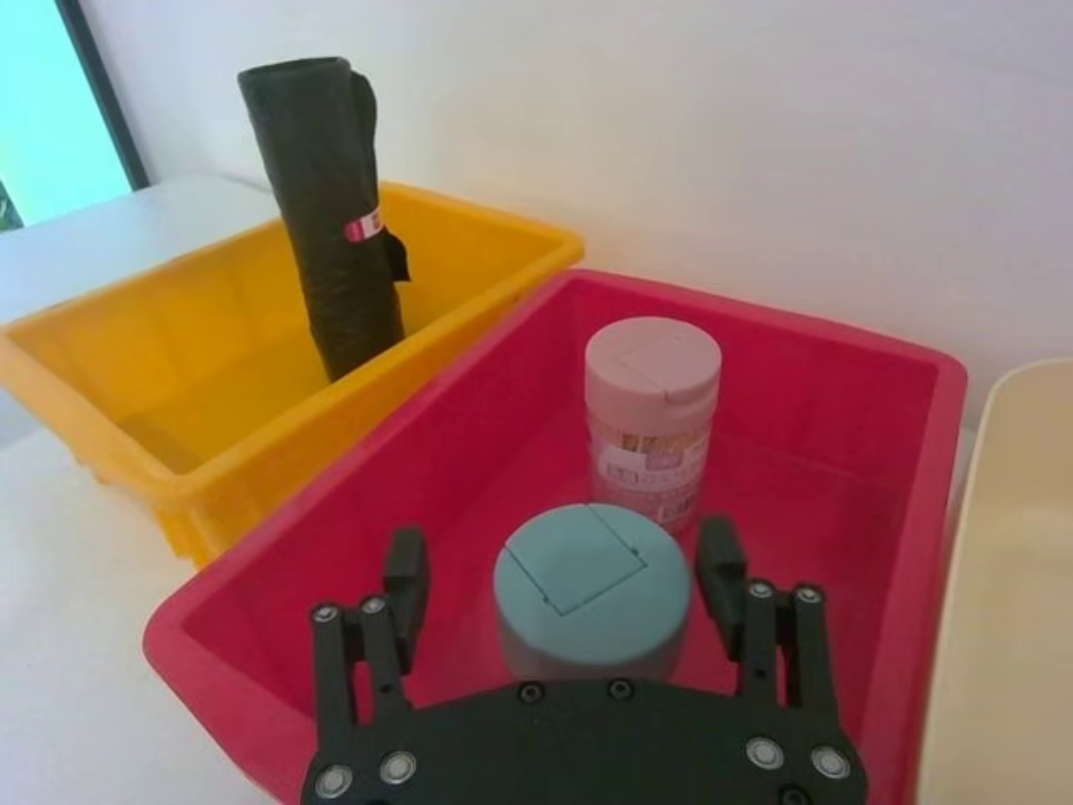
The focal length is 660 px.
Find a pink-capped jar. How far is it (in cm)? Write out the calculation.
Position in the image: (654, 368)
Edges: (589, 415), (710, 430)
Span in the image = sqrt((710 - 589)^2 + (430 - 415)^2) = 122 px
Real span ≈ 4.5 cm
Depth = focal length * real span / span in the image = 660 * 4.5 / 122 = 24.3 cm
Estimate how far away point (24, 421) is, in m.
0.352
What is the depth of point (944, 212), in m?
0.295
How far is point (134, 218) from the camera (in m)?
0.570
